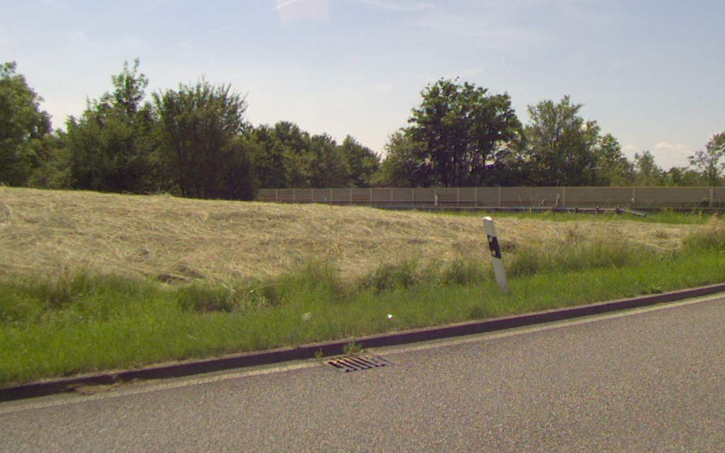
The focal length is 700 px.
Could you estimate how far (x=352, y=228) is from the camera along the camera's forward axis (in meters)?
13.2

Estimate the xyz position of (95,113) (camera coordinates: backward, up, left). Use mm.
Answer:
(-38806, 6027, 14770)

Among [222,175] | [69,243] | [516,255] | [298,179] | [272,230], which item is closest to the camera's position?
[69,243]

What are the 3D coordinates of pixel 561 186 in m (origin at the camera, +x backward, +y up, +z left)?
(-52.43, 2.94, -15.01)

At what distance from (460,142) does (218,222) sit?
49390 mm

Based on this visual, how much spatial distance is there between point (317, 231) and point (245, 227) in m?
1.26

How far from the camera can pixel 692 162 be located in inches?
2140

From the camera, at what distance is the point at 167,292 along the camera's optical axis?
28.4 ft

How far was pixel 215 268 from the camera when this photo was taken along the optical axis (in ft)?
32.4

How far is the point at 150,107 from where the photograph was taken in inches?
1589

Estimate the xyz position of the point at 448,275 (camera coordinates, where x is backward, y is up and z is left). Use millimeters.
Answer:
(-9828, -658, -1207)

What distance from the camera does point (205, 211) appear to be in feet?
42.0

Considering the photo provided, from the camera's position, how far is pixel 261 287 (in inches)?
369

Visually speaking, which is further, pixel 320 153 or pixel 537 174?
pixel 320 153

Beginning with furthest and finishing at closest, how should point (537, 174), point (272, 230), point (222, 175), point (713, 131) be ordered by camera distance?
point (537, 174) > point (713, 131) > point (222, 175) > point (272, 230)

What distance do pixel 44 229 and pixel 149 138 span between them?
94.3 feet

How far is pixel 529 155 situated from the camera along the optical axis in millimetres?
57104

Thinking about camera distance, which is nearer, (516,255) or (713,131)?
(516,255)

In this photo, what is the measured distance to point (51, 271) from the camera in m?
8.86

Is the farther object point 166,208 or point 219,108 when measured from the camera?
point 219,108

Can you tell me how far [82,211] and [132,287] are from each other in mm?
3888

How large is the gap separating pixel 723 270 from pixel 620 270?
175 cm

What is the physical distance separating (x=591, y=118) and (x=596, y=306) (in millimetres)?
59009
